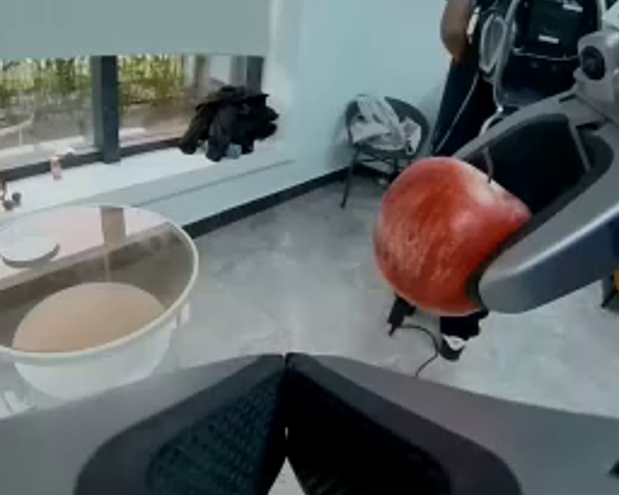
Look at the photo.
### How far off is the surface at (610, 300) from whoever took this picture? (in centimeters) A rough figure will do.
Roughly 191cm.

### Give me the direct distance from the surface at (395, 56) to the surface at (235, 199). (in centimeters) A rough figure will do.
175cm or so.

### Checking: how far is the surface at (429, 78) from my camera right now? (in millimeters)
It's 2558mm away.

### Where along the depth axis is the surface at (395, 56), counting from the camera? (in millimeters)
2608mm, roughly.

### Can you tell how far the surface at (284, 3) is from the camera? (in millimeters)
I'd estimate 1826mm.

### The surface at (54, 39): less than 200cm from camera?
yes

